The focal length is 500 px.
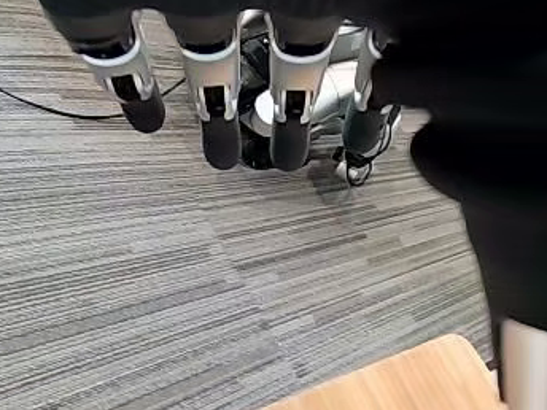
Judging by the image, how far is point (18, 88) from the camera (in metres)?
0.856

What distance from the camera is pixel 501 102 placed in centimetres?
5.3

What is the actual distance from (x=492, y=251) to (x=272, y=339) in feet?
2.501

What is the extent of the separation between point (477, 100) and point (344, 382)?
0.255 m

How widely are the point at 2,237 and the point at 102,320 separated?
0.580 feet

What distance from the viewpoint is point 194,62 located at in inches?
5.93

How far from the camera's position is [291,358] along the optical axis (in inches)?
31.22

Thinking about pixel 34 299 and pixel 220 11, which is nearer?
pixel 220 11

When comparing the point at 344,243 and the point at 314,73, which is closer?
the point at 314,73

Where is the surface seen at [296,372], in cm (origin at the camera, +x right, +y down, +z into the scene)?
(3.8, 27.4, 78.3)

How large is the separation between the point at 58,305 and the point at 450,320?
76.0cm

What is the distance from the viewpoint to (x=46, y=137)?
0.826 meters

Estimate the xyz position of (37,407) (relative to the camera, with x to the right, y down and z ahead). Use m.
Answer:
(-0.282, 0.242, 0.569)

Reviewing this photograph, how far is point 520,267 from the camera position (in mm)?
60

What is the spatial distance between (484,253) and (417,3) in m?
0.033

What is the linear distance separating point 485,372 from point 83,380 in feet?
1.618

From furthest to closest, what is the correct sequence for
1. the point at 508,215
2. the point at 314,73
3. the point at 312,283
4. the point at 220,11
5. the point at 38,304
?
the point at 312,283 → the point at 38,304 → the point at 314,73 → the point at 220,11 → the point at 508,215

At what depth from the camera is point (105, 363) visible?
0.646 m

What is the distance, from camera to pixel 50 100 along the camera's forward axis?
0.869 m

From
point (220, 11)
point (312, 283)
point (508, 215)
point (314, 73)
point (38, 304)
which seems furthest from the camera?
point (312, 283)

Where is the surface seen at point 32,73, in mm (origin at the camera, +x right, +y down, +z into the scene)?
(-407, -218, 884)

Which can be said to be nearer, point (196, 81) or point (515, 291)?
point (515, 291)

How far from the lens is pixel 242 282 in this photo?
2.732 feet
